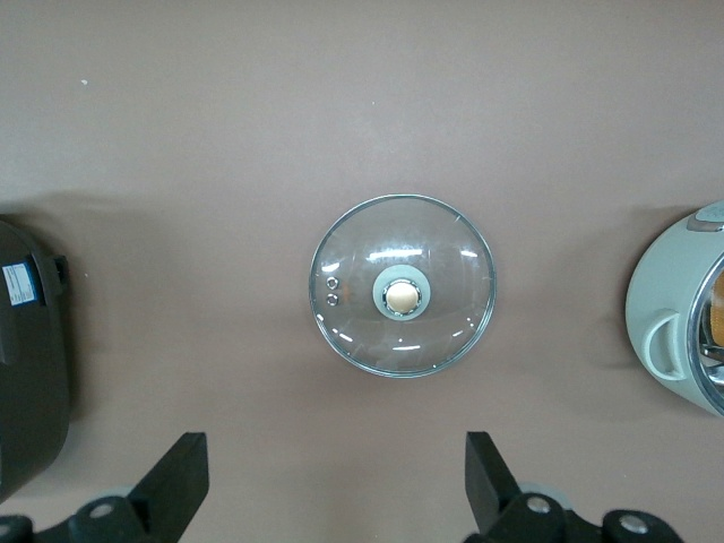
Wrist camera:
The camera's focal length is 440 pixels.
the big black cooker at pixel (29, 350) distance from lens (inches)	19.6
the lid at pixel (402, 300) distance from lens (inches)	21.1
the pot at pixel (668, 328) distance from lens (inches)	17.9
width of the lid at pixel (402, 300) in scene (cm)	23.7
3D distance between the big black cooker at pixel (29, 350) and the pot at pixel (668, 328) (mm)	703
